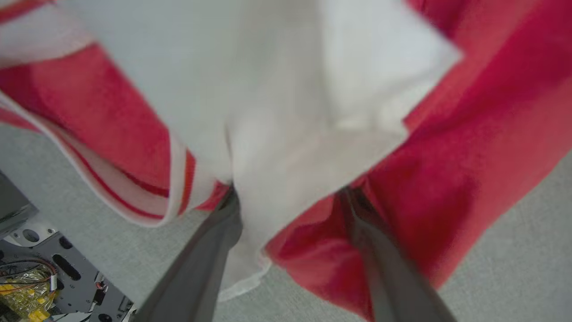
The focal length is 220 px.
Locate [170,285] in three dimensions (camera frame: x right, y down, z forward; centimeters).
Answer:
(-3.1, 3.4, 5.8)

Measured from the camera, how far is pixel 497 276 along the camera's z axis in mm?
129

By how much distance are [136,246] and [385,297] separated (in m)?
0.138

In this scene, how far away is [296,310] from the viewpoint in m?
0.142

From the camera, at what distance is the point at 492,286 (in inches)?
5.22

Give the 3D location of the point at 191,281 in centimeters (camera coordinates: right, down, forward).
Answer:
(-2.7, 3.4, 6.1)

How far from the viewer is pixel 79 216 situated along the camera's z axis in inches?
4.83

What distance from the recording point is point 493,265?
125 millimetres

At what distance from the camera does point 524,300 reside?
0.467 feet

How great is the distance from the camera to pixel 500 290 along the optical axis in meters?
0.135

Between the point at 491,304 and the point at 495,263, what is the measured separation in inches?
1.61

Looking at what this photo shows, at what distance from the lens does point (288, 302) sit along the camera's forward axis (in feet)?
0.456

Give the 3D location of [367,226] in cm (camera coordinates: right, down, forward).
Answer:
(2.9, 2.3, 7.7)

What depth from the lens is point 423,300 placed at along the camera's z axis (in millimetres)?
55
